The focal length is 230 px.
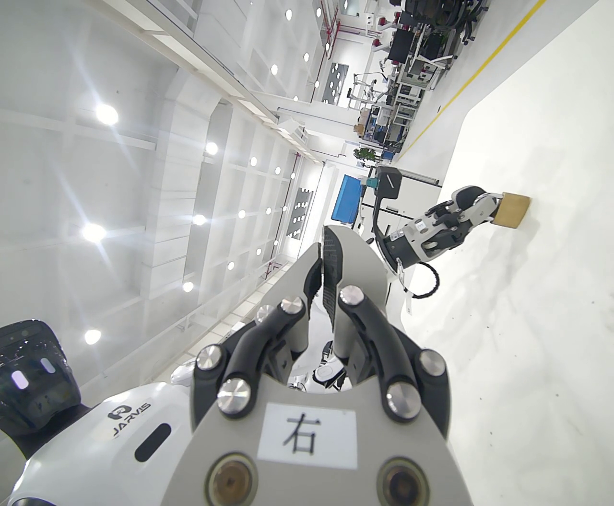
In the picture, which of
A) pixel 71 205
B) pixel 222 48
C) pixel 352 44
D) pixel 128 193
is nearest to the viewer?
pixel 71 205

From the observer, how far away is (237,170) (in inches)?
179.53

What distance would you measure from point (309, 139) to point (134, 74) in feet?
13.983

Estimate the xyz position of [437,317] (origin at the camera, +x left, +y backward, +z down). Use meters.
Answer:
(-0.250, -0.431, 0.150)

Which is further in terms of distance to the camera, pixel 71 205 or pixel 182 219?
pixel 182 219

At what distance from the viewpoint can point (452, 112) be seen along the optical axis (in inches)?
112.99

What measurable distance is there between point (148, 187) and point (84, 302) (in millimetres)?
1724

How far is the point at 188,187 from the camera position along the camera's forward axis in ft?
11.762

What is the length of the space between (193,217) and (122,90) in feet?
6.460

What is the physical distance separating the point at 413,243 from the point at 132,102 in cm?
366.2

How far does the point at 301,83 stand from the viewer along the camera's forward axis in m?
5.570

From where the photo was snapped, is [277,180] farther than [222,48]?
Yes

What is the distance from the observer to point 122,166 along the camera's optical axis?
273.7 centimetres

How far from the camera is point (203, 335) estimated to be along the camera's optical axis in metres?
4.929

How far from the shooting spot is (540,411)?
0.178 metres

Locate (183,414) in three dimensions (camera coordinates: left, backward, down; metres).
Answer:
(0.233, -0.400, 0.329)

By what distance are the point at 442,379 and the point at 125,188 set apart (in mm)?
3739

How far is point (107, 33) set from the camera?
7.014ft

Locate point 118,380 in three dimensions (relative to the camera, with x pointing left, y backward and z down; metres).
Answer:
(2.981, -3.308, 2.234)

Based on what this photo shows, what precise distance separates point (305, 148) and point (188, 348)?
17.693 feet

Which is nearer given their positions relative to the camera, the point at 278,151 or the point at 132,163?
the point at 132,163

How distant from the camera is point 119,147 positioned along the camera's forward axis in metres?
2.645

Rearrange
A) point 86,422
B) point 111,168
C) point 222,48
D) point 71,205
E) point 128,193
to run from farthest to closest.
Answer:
1. point 222,48
2. point 128,193
3. point 111,168
4. point 71,205
5. point 86,422
